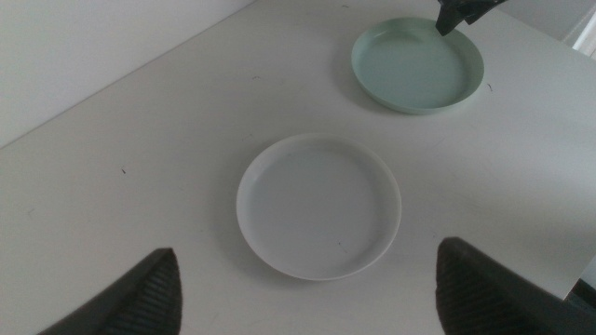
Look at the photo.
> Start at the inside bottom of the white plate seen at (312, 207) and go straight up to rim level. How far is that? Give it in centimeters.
1.5 centimeters
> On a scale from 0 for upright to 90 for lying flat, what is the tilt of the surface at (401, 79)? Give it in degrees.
90°
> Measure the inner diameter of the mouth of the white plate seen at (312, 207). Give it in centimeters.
18.8 centimeters
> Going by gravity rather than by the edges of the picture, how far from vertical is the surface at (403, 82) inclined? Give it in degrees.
87°
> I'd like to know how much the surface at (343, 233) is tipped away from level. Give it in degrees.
2°
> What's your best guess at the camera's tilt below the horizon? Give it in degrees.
53°
